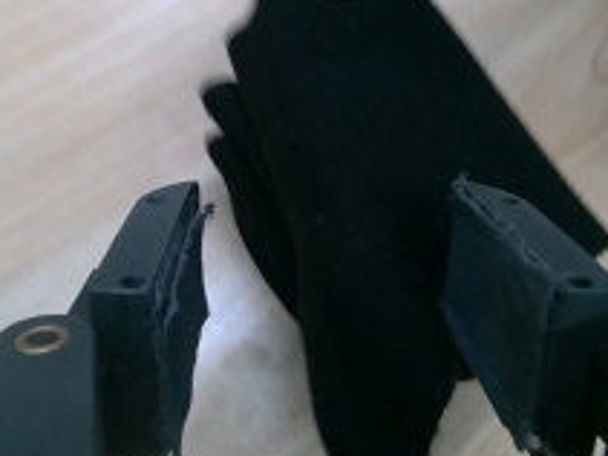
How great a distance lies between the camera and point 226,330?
0.474 feet

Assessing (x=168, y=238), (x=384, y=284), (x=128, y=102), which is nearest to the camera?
(x=168, y=238)

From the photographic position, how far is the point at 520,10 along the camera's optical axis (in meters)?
0.20

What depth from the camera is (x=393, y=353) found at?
0.333 feet

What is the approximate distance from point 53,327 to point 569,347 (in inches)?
2.29

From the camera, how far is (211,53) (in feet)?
0.59

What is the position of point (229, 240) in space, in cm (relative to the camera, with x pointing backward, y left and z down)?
(-15.3, 1.9, 0.3)

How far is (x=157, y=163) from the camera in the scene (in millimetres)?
162

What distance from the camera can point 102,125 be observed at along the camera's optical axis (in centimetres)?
16.5

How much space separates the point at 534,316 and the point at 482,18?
0.15 metres

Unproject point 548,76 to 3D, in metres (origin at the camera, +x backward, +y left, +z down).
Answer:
(-0.192, -0.073, -0.046)

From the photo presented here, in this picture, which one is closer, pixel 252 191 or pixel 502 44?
pixel 252 191

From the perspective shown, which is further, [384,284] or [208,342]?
[208,342]

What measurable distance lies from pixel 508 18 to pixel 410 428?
0.15 meters

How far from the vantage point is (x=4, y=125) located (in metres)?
0.16

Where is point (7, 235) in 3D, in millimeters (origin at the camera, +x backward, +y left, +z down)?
(-148, 72, 2)

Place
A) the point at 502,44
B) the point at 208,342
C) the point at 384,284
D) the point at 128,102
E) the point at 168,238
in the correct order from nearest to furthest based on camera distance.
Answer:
the point at 168,238
the point at 384,284
the point at 208,342
the point at 128,102
the point at 502,44

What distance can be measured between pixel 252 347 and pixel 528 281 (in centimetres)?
7.9

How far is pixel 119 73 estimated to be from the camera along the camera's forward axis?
6.84 inches

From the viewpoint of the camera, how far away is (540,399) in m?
0.08

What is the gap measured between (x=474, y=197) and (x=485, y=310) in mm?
16

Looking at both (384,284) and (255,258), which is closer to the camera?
(384,284)

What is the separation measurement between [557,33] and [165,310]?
0.17 m
